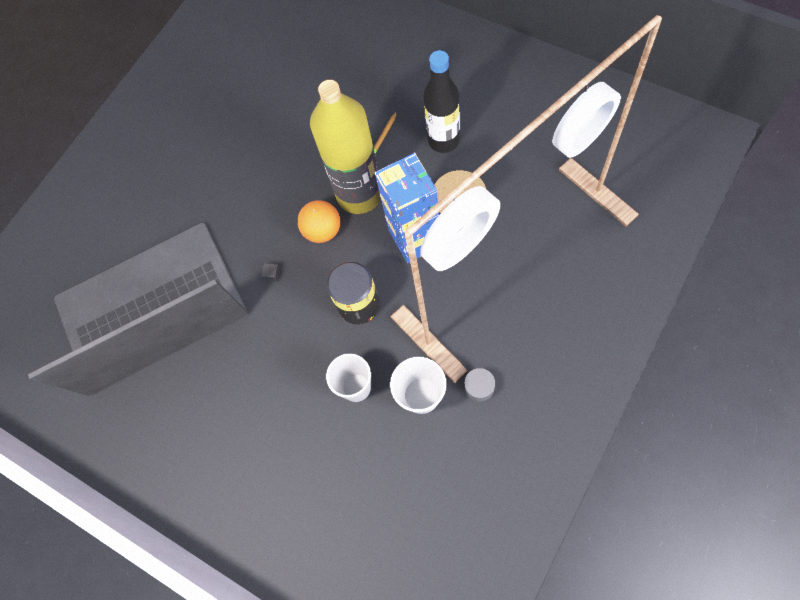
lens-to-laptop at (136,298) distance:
128 cm
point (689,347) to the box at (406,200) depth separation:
81 cm
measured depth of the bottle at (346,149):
111 cm
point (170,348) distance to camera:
122 cm
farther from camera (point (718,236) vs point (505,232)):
Point (718,236)
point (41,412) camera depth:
123 cm
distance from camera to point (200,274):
128 cm
